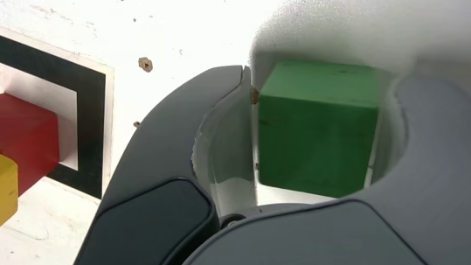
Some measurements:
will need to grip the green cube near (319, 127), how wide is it about 3.8 cm
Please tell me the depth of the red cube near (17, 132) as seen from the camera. about 18.6 cm
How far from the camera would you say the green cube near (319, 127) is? about 11.4 cm
